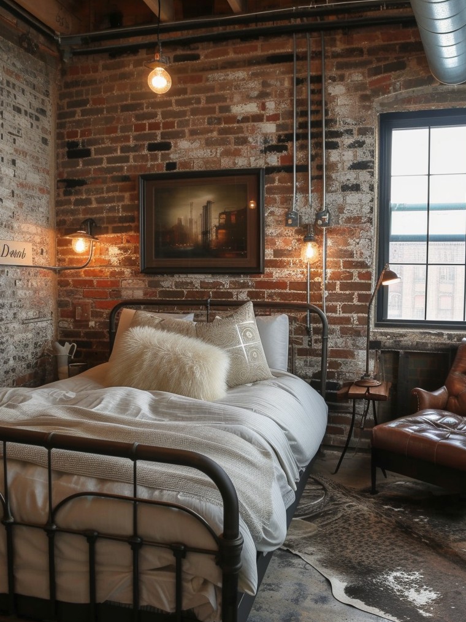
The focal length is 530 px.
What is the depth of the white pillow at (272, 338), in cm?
355.3
